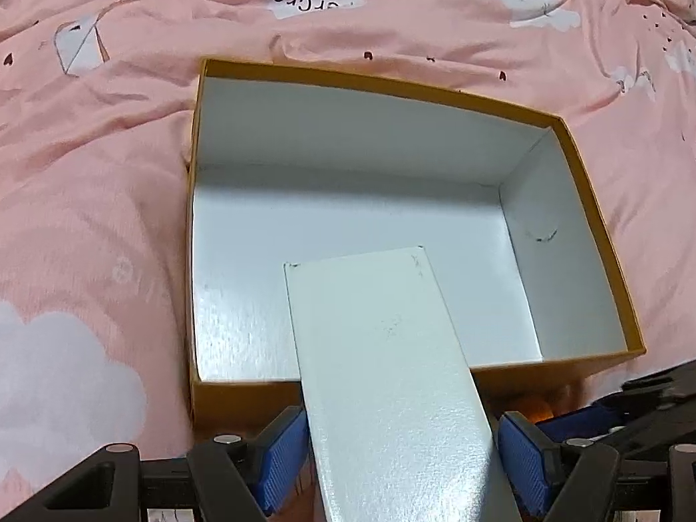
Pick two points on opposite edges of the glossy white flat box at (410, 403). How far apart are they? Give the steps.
Physical size ≈ 5.1 cm
Edge pixels: (309, 422), (476, 392)
Apparent size = √((476 − 309)² + (422 − 392)²) = 170 px
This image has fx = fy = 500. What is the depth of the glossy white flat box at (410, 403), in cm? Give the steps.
Distance = focal length × physical size / apparent size = 500 × 5.1 / 170 = 15.0 cm
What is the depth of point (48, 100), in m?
0.337
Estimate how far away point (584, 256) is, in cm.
34.7
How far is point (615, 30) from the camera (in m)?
0.678
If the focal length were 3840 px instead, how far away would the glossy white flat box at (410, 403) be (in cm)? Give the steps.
Distance = focal length × physical size / apparent size = 3840 × 5.1 / 170 = 115.2 cm
